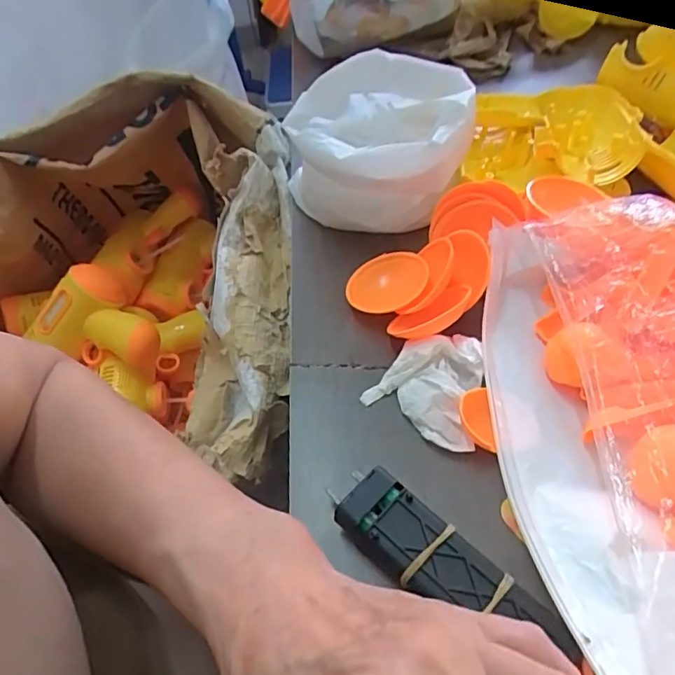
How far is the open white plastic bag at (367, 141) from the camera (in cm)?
39.1
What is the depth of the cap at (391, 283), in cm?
36.5
